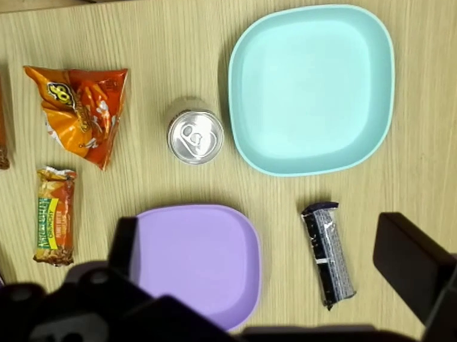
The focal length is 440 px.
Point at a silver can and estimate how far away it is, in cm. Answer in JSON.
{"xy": [196, 136], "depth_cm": 42.2}
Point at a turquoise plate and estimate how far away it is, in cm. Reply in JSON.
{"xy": [312, 90], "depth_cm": 51.9}
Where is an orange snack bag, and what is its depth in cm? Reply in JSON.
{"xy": [85, 111], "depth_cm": 45.8}
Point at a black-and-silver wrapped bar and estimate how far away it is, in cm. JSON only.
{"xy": [328, 256], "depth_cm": 57.1}
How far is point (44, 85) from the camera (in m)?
0.443
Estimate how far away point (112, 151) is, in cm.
53.3
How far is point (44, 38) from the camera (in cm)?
49.0
